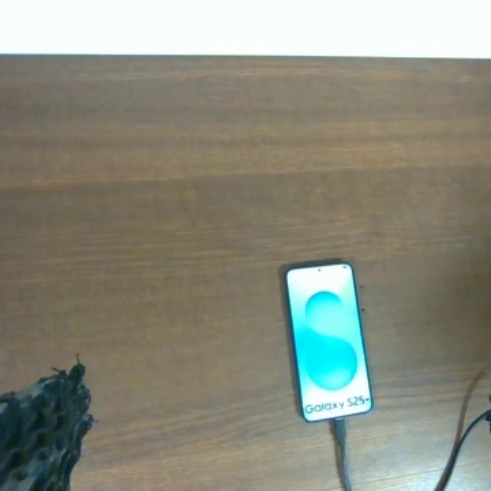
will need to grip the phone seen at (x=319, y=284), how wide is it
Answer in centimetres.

7.5 centimetres

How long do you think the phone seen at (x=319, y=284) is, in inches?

6.3 inches

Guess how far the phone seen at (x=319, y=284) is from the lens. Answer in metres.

0.478 metres

